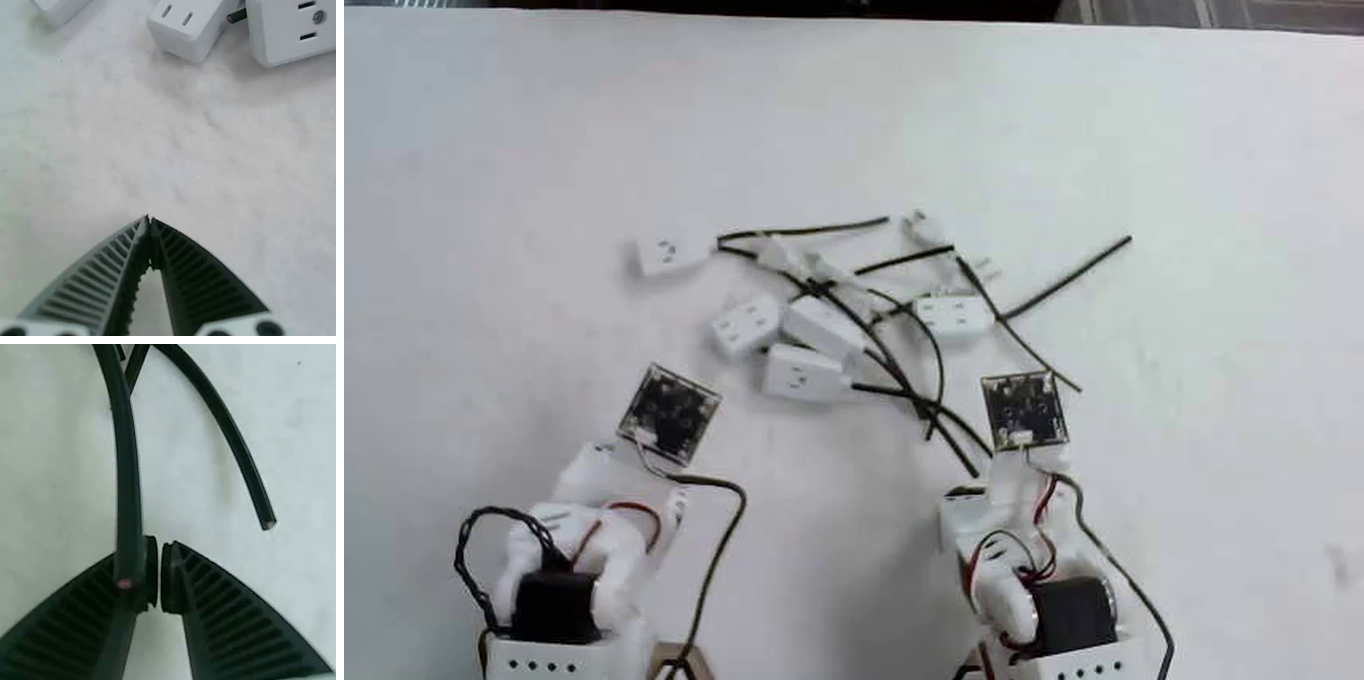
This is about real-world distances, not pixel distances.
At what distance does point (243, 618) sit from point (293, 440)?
70 millimetres

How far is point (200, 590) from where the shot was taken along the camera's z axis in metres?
0.112

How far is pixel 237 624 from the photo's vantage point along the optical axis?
101mm

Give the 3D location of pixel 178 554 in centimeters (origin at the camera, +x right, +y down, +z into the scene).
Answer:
(0.3, 1.2, 12.7)

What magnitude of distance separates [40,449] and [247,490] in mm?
67

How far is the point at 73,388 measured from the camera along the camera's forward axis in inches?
5.85

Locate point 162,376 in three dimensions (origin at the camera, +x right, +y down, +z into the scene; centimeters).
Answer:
(-0.2, -4.4, 15.0)

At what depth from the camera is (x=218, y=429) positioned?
14.9 centimetres

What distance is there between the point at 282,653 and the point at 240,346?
10.0 cm

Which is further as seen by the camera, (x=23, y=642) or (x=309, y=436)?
(x=309, y=436)

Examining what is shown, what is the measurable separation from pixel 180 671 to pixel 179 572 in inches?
1.56

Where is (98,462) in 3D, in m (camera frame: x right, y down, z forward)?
(-0.022, -0.016, 0.148)

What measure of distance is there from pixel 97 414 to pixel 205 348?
0.041m

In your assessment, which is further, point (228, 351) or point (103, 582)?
point (228, 351)

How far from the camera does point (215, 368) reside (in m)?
0.149

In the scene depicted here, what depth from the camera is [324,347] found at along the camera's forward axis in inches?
5.84

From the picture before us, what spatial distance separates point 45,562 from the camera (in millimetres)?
147

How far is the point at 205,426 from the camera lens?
14.9cm

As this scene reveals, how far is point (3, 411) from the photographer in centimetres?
14.9

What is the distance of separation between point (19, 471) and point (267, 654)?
96 mm

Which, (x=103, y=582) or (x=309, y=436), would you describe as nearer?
(x=103, y=582)
